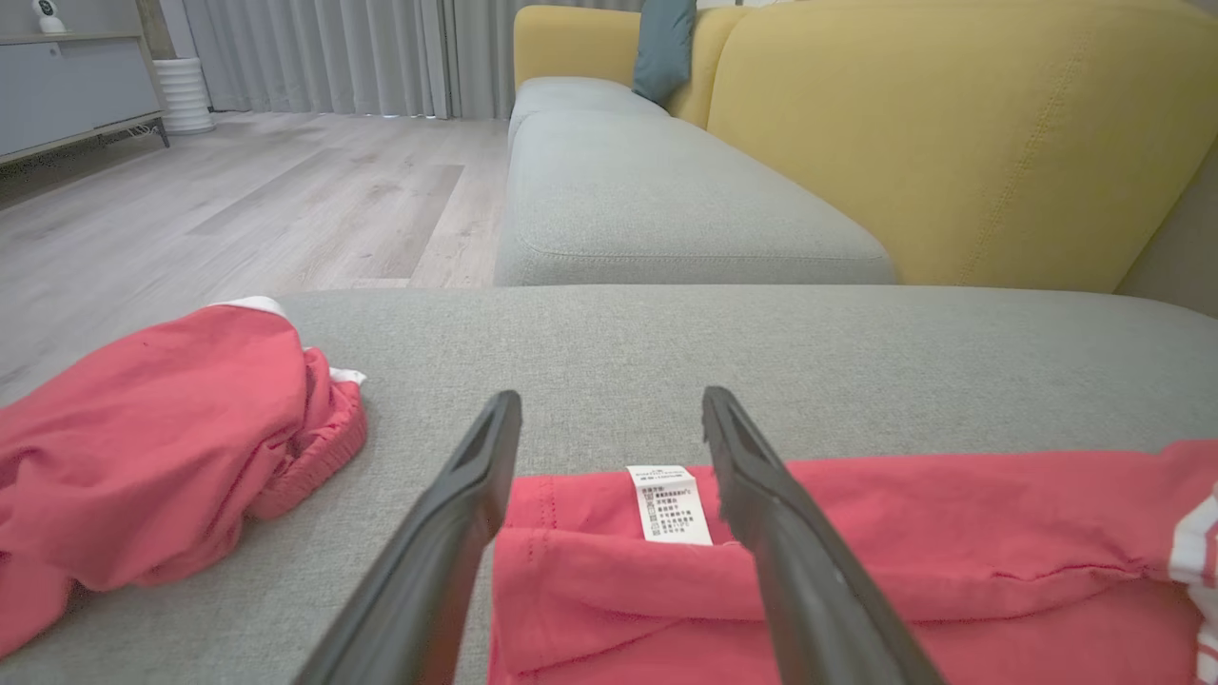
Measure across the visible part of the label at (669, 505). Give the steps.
Real size ≈ 2.5 cm
Endpoints: (639, 513), (699, 498)
Size in pixels = √((699 - 639)² + (513 - 498)²) = 62 px
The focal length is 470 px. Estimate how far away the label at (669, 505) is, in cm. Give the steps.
Depth = focal length × real size / size in pixels = 470 × 2.5 / 62 = 19.0 cm
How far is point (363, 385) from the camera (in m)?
0.276
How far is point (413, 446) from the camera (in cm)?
23.7
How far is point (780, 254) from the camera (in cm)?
61.0
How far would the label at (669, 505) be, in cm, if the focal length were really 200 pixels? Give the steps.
Depth = focal length × real size / size in pixels = 200 × 2.5 / 62 = 8.1 cm
